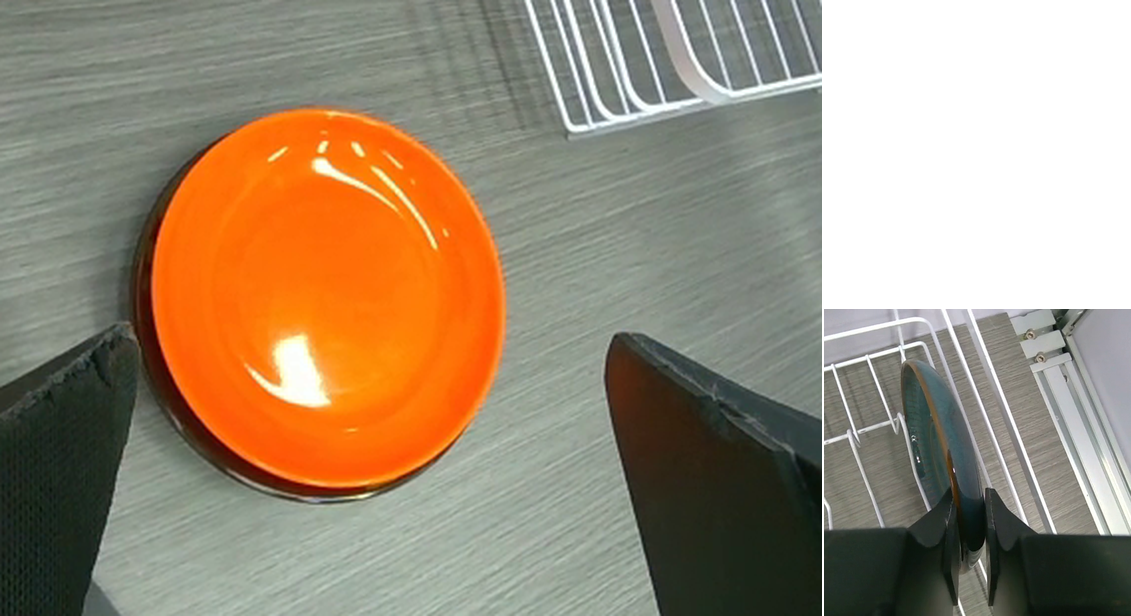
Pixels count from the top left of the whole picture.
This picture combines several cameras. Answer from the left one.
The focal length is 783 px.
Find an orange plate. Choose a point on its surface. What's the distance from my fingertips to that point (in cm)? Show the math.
Where the fingertips would meet: pixel (379, 344), depth ≈ 14.9 cm
Orange plate: pixel (326, 292), depth ≈ 32.2 cm
Forward = object depth - fingertip depth = 32.2 - 14.9 = 17.3 cm
Right of the fingertips ≈ -2.6 cm
Down from the fingertips ≈ 0.0 cm
Distance = √(forward² + right² + down²) = √(17.3² + (-2.6)² + 0.0²) = 17.5 cm
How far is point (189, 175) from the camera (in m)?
0.289
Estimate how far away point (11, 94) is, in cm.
29.9
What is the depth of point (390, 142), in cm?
33.6
